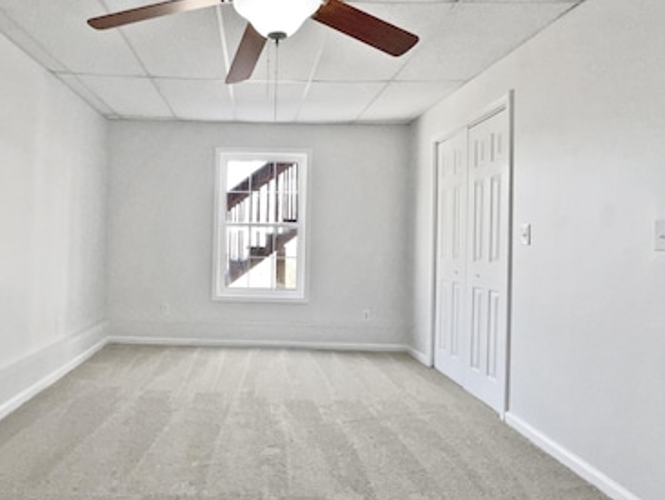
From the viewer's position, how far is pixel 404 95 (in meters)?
4.82

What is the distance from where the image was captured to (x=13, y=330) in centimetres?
344

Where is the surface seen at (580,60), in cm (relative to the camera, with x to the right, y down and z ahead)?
(121, -95, 304)

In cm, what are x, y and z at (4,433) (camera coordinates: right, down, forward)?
(-187, 104, 294)

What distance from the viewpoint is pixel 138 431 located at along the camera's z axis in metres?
3.11

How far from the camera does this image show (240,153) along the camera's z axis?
5.90 meters

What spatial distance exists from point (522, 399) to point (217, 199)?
3.61 meters

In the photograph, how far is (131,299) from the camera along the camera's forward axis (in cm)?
573

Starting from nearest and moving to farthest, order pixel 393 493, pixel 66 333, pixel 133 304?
1. pixel 393 493
2. pixel 66 333
3. pixel 133 304

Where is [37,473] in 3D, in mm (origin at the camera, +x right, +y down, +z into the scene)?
(-1382, 1045, 2440)

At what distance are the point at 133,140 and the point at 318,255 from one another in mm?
2326

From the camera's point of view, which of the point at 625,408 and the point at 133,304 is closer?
the point at 625,408

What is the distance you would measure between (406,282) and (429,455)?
317cm

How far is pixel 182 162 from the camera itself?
580 cm

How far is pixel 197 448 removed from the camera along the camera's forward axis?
292cm

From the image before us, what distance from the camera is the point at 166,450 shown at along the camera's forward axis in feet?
9.37

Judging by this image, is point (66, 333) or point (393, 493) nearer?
point (393, 493)

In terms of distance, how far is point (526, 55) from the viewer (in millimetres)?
3577

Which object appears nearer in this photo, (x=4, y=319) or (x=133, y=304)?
(x=4, y=319)

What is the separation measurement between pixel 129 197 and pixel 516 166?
152 inches

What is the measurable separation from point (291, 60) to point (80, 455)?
277 centimetres

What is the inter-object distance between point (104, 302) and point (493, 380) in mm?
3837

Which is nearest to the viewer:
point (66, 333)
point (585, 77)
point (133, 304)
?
point (585, 77)
